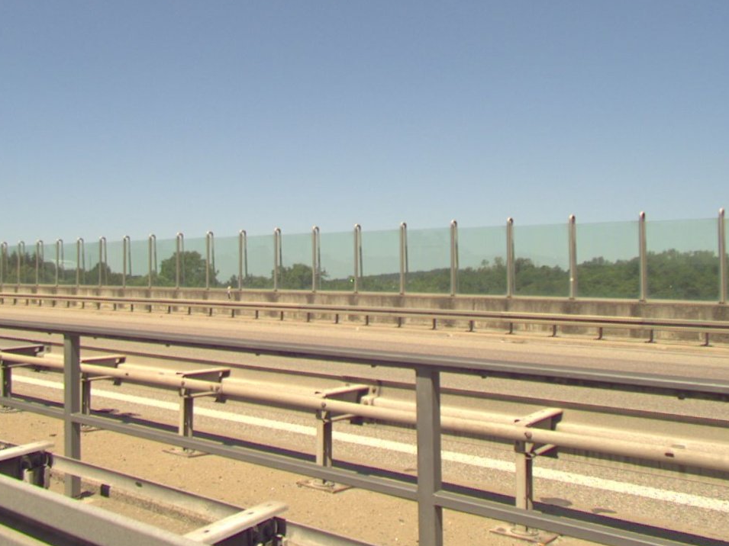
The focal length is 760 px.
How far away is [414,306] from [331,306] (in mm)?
3601

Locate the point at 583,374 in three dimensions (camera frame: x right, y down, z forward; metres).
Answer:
(3.79, 1.71, 14.00)

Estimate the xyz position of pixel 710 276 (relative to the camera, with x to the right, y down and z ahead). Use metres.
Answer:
(9.20, 0.08, 21.80)

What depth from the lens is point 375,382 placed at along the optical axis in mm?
11535

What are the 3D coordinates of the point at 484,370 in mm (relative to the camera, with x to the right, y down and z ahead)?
(2111, 1704, 14159)

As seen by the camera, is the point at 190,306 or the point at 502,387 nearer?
the point at 502,387

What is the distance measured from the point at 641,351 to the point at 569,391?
33.7ft

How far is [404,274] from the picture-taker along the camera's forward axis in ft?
89.3

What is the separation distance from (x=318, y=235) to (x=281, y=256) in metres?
1.94

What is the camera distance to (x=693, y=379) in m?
13.8

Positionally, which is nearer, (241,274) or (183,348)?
(183,348)

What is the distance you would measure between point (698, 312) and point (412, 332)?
26.9 ft

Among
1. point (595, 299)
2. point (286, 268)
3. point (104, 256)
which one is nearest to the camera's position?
point (595, 299)

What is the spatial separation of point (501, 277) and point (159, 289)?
16973 mm

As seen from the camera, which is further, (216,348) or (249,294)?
(249,294)

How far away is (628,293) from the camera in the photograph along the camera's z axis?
904 inches

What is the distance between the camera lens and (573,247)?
78.2 feet

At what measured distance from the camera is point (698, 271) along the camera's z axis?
2193 cm

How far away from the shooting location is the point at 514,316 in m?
23.5

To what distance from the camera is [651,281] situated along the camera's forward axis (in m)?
22.9

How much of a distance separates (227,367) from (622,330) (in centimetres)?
1375

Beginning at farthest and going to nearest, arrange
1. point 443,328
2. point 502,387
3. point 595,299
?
point 443,328 → point 595,299 → point 502,387

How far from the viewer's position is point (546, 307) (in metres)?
24.2
